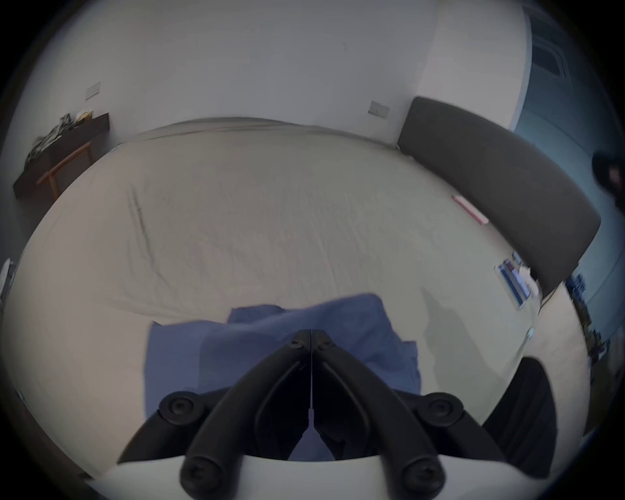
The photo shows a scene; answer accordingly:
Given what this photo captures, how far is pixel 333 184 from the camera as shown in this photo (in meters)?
0.456

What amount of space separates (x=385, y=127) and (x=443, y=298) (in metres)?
1.454

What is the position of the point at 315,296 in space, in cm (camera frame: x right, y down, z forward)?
(0.3, 5.6, 22.4)

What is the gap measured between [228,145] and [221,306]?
61.6 centimetres

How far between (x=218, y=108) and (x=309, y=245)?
3.937 feet

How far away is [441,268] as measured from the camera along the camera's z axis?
1.040 feet

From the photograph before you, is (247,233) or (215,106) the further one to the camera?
(215,106)

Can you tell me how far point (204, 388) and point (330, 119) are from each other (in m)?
1.440

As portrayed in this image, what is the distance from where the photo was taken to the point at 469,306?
261 millimetres

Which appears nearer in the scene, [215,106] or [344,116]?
[215,106]

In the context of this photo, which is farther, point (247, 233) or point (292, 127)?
point (292, 127)

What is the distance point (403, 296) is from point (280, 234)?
212mm

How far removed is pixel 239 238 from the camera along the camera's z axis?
264mm

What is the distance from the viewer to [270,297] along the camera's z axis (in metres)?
0.210

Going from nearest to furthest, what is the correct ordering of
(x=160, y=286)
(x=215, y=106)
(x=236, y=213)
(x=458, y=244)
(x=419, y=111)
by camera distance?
(x=160, y=286) → (x=236, y=213) → (x=458, y=244) → (x=215, y=106) → (x=419, y=111)

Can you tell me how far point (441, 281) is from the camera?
0.289 meters

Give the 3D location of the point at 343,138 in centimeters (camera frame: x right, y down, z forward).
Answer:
(18.1, -66.3, 95.6)

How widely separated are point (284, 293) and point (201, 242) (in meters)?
0.147

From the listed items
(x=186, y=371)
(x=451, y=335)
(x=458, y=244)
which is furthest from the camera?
(x=458, y=244)

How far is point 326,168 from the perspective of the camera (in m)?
0.527

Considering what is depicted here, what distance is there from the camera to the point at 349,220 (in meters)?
0.355

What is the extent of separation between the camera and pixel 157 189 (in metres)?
0.311

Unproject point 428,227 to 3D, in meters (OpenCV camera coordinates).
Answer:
(0.302, -0.062, 0.420)
